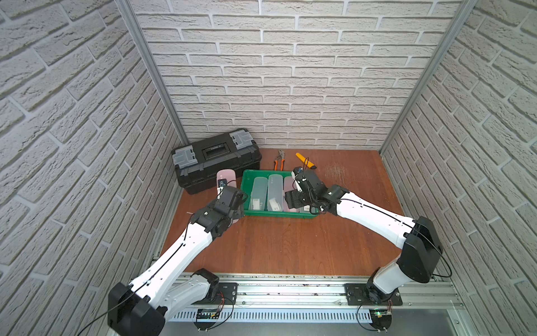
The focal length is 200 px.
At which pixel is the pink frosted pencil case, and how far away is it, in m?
(230, 175), 0.830 m
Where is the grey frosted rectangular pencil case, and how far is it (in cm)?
(306, 208), 92.7 cm
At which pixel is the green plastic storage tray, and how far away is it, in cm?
(247, 176), 106.9 cm
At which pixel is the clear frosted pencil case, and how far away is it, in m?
(257, 202), 0.985 m
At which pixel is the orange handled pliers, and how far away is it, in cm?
(282, 153), 120.5 cm
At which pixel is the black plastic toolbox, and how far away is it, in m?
(197, 165), 0.928 m
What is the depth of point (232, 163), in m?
0.975
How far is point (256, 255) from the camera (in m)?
0.849
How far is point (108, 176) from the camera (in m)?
0.659
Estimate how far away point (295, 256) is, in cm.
85.0
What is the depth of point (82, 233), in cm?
57.9
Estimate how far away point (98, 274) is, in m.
0.636
